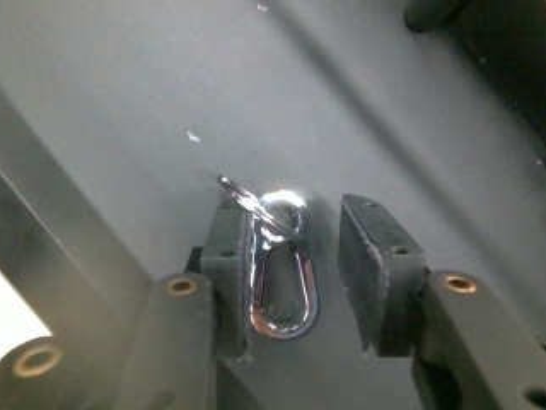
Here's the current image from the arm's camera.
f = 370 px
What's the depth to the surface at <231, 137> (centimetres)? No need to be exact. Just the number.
12

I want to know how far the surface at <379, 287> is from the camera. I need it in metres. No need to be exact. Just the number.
0.08

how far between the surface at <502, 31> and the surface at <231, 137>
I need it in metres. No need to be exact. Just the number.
0.09

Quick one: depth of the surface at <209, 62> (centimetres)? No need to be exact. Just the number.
12

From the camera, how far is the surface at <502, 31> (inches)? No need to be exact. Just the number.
5

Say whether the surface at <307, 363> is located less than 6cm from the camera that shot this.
Nope

